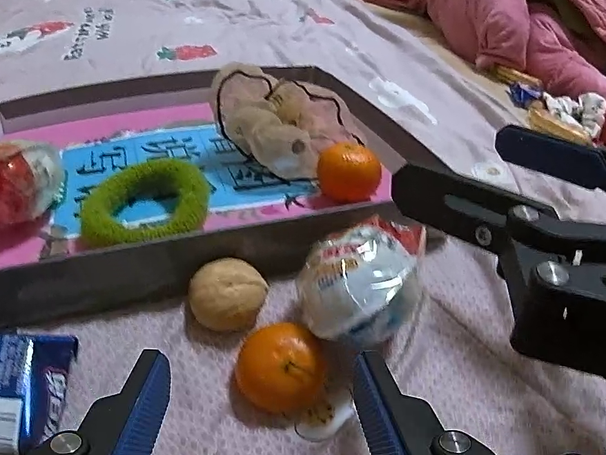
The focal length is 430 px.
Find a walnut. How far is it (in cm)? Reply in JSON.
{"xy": [228, 304], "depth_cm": 17.8}
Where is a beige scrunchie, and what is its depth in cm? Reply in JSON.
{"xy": [272, 117], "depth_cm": 25.4}
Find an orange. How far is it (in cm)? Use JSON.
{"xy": [348, 171], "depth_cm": 24.2}
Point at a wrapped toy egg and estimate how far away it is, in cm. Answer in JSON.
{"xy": [14, 182], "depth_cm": 19.6}
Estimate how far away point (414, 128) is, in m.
0.354
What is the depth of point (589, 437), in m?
0.153
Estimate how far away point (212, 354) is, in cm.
18.3
